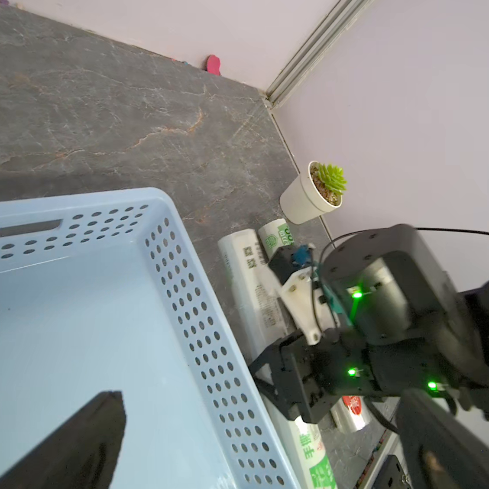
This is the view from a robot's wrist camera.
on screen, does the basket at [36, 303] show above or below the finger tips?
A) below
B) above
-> B) above
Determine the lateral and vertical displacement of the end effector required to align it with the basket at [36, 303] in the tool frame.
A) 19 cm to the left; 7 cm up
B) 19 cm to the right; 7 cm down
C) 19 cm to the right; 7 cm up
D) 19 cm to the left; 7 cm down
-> D) 19 cm to the left; 7 cm down
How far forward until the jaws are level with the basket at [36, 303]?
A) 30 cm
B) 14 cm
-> B) 14 cm
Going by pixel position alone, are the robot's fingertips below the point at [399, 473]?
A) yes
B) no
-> B) no
